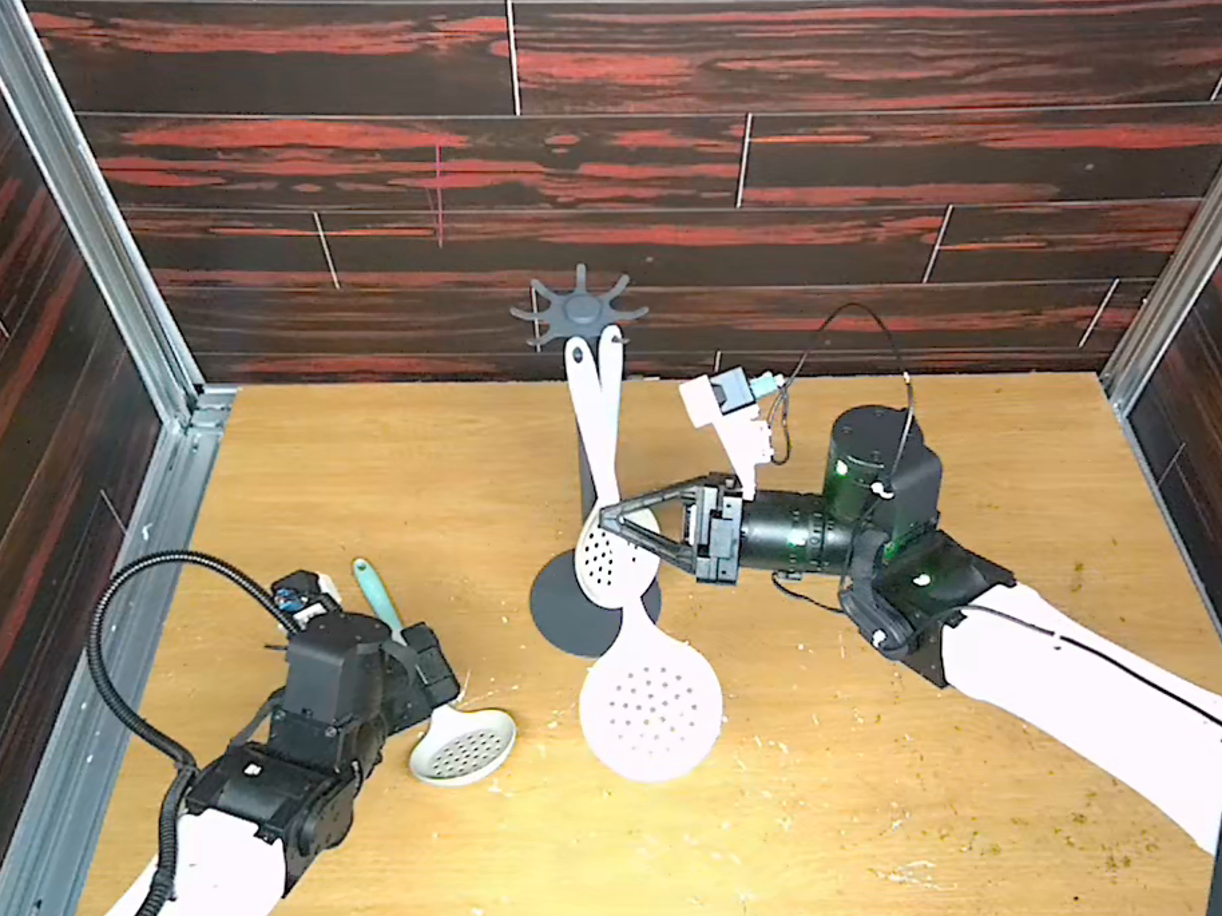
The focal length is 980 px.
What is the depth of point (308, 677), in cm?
62.5
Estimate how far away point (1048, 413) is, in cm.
121.7
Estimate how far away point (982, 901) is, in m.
0.849
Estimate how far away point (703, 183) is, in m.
1.015
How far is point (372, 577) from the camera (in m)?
1.053
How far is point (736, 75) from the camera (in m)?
0.920
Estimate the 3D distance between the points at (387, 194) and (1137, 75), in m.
0.743
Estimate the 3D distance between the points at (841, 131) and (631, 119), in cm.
21.0
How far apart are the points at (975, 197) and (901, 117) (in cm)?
13.6
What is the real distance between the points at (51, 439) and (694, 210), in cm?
70.2
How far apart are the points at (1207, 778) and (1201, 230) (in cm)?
79.7
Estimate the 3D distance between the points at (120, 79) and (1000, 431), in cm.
103.1
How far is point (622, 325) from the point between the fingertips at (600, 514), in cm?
13.9
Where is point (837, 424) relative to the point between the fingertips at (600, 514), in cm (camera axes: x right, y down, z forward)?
15.1, -5.9, -8.8
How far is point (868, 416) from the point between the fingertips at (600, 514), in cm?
20.2
